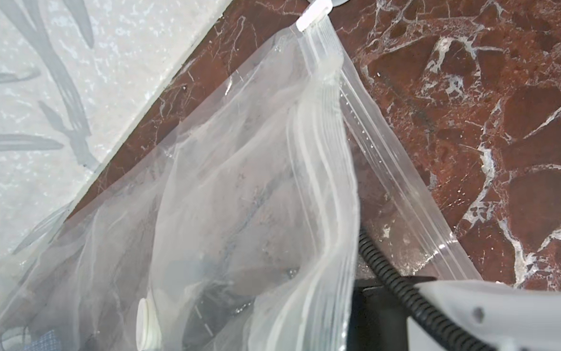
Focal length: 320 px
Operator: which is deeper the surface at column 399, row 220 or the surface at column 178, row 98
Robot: That's the surface at column 178, row 98.
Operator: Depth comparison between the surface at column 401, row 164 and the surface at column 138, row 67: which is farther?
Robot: The surface at column 138, row 67 is deeper.
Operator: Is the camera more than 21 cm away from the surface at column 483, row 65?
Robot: Yep
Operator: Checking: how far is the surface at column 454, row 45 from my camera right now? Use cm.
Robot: Estimated at 39.1 cm.
